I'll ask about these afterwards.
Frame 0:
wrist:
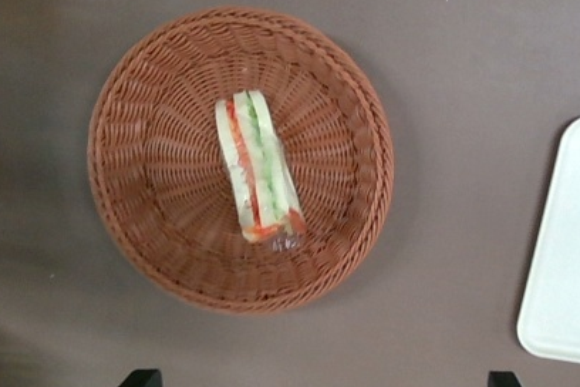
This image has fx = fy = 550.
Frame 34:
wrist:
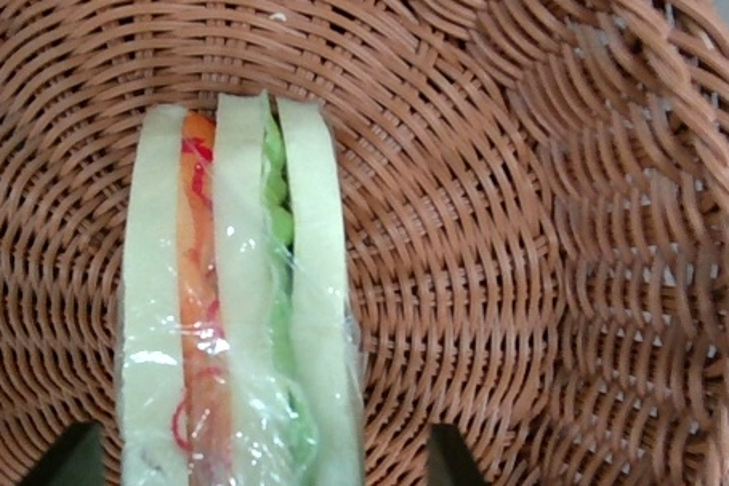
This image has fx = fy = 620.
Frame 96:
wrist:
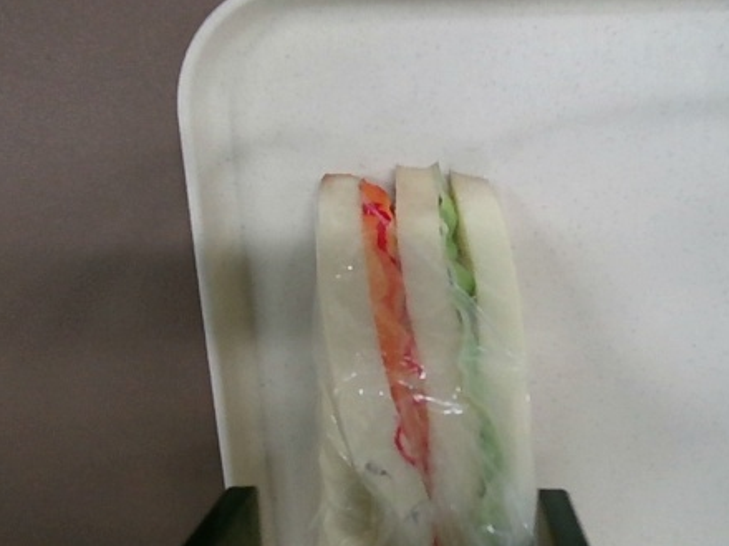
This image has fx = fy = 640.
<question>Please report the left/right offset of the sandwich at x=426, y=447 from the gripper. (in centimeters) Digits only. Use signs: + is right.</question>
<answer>+0.7</answer>
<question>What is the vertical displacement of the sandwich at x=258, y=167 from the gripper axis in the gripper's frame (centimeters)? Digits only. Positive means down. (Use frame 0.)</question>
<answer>-2.9</answer>
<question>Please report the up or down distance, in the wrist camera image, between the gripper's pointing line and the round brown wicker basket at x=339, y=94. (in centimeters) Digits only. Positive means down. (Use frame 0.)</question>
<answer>-9.3</answer>
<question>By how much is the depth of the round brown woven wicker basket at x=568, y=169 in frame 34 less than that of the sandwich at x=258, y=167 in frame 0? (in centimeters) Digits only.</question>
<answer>31.7</answer>
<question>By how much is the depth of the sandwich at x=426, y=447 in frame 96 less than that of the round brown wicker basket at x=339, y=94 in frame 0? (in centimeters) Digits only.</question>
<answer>39.2</answer>
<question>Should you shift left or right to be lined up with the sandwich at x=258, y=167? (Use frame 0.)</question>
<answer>left</answer>
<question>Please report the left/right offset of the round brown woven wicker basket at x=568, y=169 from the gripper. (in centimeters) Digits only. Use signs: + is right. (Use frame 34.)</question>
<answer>+8.2</answer>
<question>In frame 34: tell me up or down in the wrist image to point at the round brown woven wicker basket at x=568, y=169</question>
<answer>up</answer>
